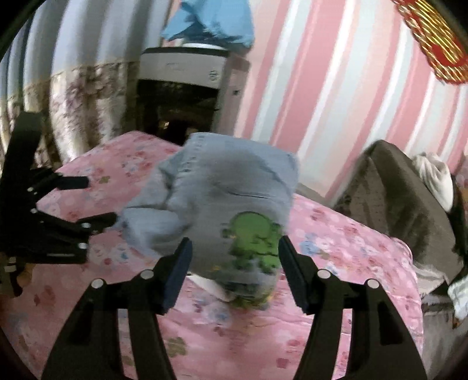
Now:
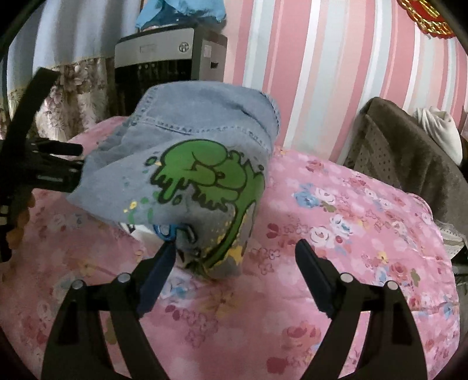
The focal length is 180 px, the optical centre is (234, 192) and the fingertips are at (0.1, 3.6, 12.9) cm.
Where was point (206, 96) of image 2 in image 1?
[245, 155]
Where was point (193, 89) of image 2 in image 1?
[235, 146]
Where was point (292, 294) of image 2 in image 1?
[293, 319]
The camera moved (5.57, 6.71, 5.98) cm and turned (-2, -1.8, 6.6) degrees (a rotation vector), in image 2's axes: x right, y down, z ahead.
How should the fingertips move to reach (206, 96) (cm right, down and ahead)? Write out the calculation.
In image 1: (245, 155)
Lens distortion: too large to triangulate
Depth by eye ≈ 22.3 cm
Right of the camera ≈ -3.9 cm
Down from the camera ≈ -13.4 cm
From the fingertips = (right, down, depth) - fingertips = (-3.9, -13.4, 22.3) - (0.1, 3.6, 12.9) = (-4.0, -17.0, 9.4) cm
Would the fingertips close on that exact spot? no
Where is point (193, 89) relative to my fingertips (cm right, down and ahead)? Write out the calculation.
In image 1: (235, 146)
Lens distortion: too large to triangulate
Depth by eye ≈ 22.2 cm
Right of the camera ≈ -5.9 cm
Down from the camera ≈ -14.8 cm
From the fingertips = (right, down, depth) - fingertips = (-5.9, -14.8, 22.2) - (0.1, 3.6, 12.9) = (-6.0, -18.4, 9.3) cm
Would the fingertips close on that exact spot? no
